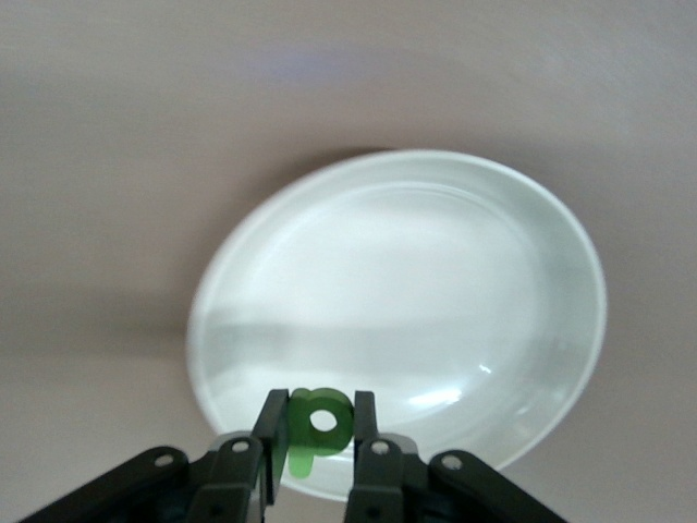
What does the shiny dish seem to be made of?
It looks like glazed ceramic or a smooth, glossy plastic.
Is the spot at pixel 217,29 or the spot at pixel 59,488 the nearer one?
It looks like the spot at pixel 217,29 is nearer.
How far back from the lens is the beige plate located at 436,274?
8.3 inches, roughly.
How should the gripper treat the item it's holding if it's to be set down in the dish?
Keep a steady grip, lower it gently over the dish, and open the jaws only once it's resting on the surface.
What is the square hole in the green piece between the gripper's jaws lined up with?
The hole is round, not square.
